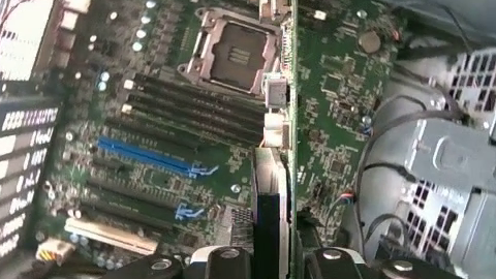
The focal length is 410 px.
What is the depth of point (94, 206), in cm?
38.1
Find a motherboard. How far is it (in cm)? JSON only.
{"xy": [174, 53], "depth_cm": 38.3}
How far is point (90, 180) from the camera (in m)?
0.382
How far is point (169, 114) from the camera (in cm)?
38.2
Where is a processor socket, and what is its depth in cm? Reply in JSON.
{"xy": [236, 50], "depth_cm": 38.3}
